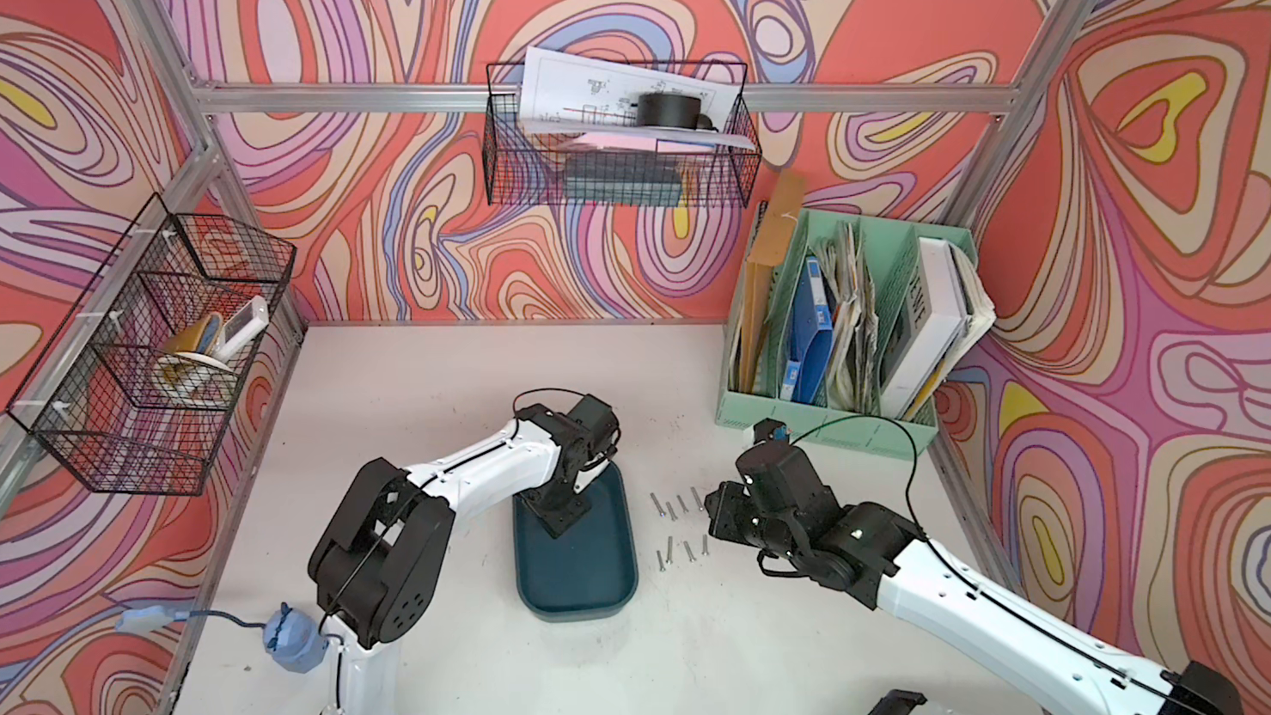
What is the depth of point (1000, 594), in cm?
49.3
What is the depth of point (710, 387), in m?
1.130
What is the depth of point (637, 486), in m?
0.998
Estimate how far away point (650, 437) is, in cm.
106.1
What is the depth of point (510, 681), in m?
0.827
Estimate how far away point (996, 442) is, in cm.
99.1
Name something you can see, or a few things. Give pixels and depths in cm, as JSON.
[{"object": "tape rolls in basket", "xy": [206, 342], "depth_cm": 76.4}, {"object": "stack of magazines", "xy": [857, 386], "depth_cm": 99.8}, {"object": "white book", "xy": [940, 310], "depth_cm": 87.3}, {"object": "green file organizer", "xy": [807, 355], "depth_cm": 95.6}, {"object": "blue folder", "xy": [815, 326], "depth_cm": 91.9}, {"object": "brown folder", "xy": [779, 215], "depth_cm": 89.4}]
